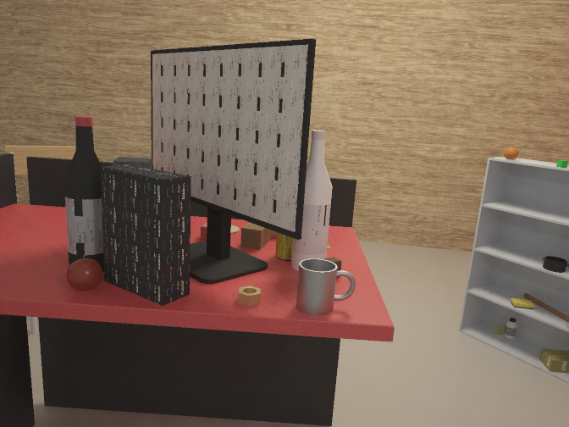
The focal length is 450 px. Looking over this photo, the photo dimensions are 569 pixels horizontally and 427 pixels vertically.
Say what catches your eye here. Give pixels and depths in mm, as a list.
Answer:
- bottle (84, 197): 847 mm
- nut (249, 296): 783 mm
- mug (319, 286): 755 mm
- box (146, 231): 761 mm

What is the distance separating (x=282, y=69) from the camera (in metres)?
0.755

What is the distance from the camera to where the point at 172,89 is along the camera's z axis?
102.1 cm

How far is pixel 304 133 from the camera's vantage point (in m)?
0.736

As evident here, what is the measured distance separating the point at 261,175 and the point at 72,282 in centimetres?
38.0

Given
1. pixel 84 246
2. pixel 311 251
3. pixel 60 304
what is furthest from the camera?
pixel 311 251

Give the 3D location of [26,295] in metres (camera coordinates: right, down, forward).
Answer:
(-0.444, 0.141, 0.780)

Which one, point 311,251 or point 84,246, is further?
point 311,251

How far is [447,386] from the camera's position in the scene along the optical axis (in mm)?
1927

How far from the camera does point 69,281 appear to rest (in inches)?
31.09

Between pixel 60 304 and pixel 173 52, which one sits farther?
pixel 173 52

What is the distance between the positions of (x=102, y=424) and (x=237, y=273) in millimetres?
1077

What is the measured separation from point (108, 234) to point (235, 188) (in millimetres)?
250

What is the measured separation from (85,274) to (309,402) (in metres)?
1.114

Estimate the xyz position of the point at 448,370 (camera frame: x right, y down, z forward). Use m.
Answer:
(0.760, 0.728, 2.049)

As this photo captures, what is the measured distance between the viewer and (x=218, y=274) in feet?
2.952

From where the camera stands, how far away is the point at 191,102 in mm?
969

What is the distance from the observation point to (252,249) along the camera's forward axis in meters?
1.095
